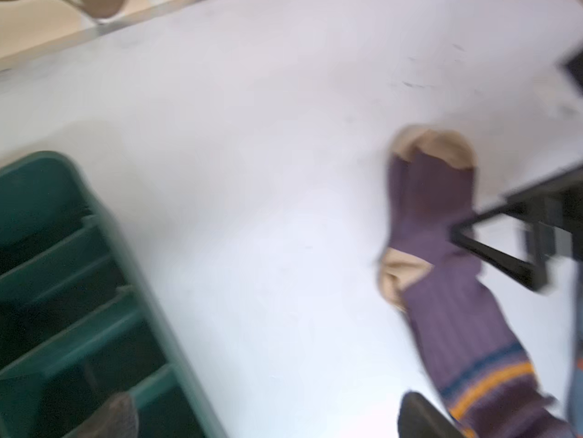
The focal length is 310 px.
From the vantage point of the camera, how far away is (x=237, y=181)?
33.3cm

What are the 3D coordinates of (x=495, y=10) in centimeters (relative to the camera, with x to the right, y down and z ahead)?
(28.4, -27.2, 47.0)

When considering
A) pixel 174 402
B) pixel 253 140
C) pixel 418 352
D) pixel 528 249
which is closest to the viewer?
pixel 528 249

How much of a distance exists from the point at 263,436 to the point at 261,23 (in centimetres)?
43.7

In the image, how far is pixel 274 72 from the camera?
0.38 m

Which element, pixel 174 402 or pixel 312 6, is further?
pixel 312 6

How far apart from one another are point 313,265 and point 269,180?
0.10m

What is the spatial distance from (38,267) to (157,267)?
3.76 inches

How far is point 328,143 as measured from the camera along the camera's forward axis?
365 millimetres

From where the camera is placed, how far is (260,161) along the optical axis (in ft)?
1.13

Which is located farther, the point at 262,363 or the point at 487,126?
the point at 487,126

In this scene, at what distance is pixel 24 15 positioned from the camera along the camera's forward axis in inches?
13.16

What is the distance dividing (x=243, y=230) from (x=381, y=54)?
28.3cm

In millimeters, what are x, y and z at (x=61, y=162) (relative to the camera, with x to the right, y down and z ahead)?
(-177, -40, 225)

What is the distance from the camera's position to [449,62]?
42.8cm

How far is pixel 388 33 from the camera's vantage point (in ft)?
1.40

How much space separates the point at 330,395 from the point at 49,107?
40.8 cm

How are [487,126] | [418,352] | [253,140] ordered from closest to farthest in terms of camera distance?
[418,352] → [253,140] → [487,126]

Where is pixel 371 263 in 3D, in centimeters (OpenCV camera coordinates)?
(8.3, 4.5, 32.9)

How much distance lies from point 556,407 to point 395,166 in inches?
10.77

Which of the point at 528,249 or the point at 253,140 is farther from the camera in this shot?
the point at 253,140

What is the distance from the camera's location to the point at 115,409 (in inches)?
3.08

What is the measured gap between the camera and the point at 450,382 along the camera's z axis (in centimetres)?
30.3
